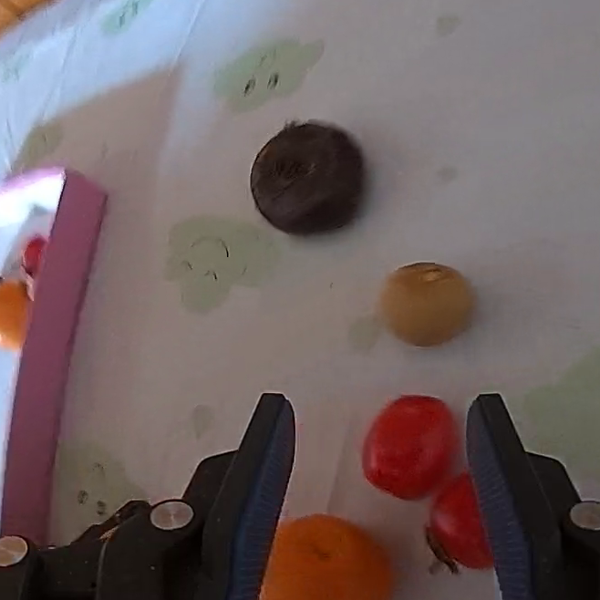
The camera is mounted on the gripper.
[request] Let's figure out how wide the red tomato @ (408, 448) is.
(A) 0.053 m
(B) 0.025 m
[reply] (B)
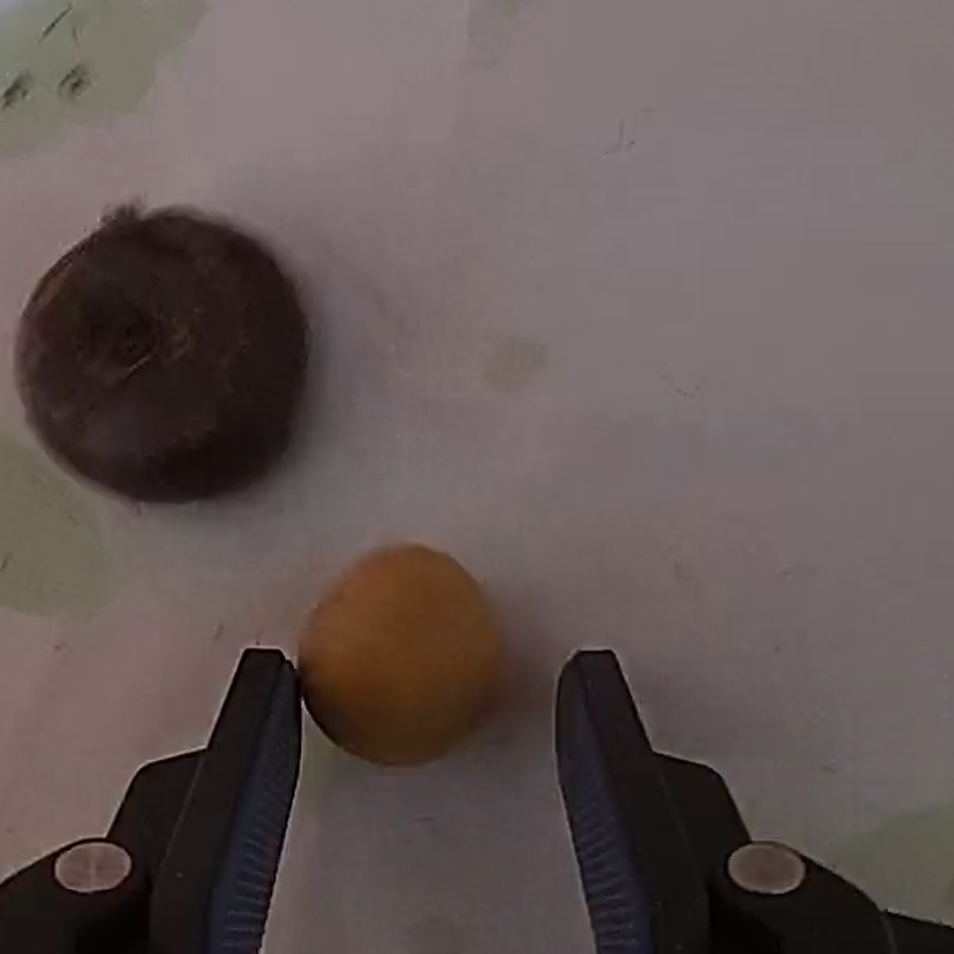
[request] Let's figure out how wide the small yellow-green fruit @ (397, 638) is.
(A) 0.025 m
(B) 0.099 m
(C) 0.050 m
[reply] (A)
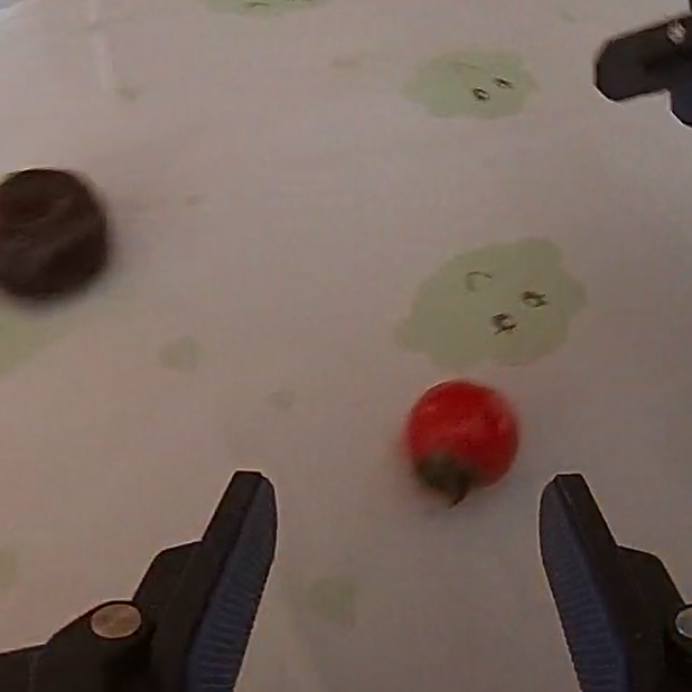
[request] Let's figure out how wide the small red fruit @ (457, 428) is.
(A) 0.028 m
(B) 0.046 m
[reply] (A)
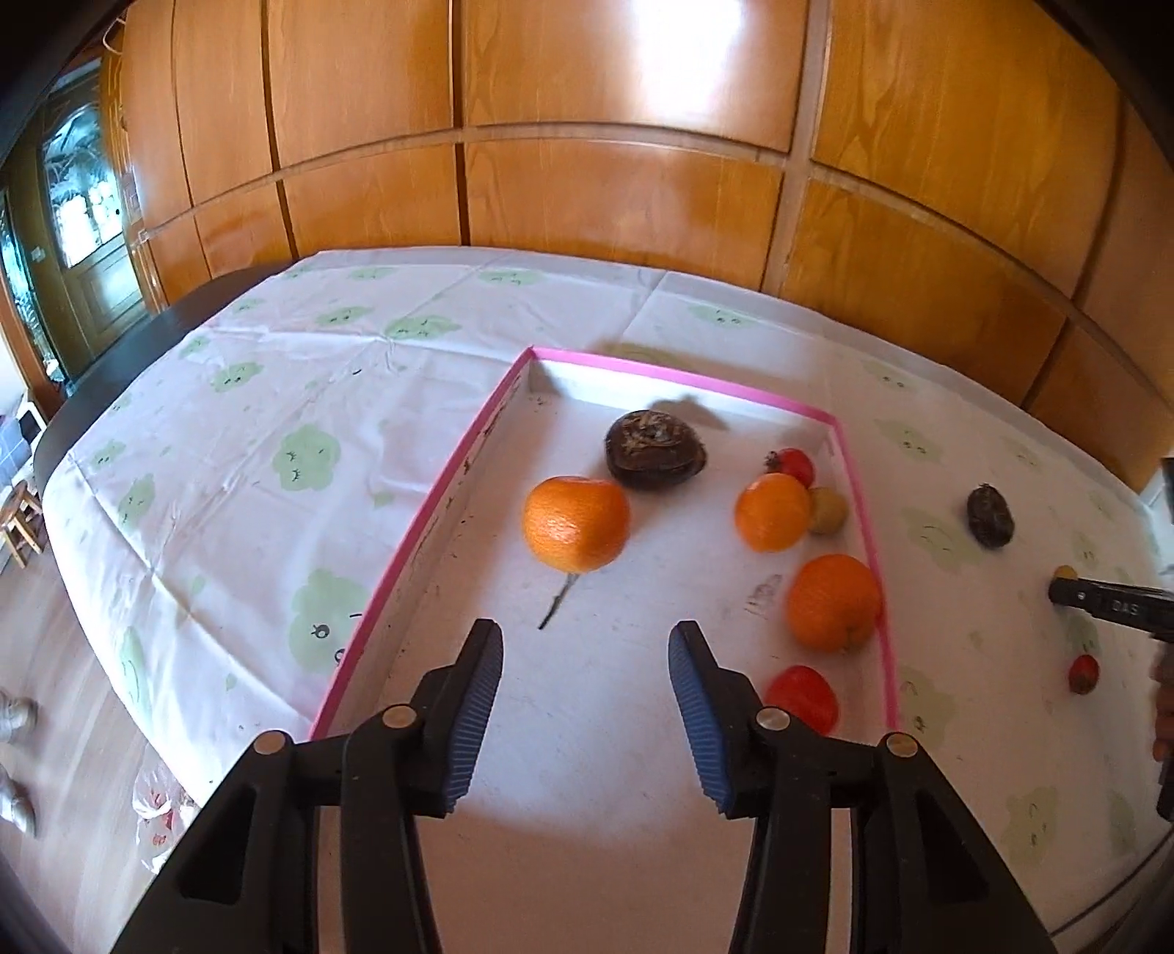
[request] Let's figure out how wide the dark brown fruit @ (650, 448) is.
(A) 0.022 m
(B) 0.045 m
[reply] (B)
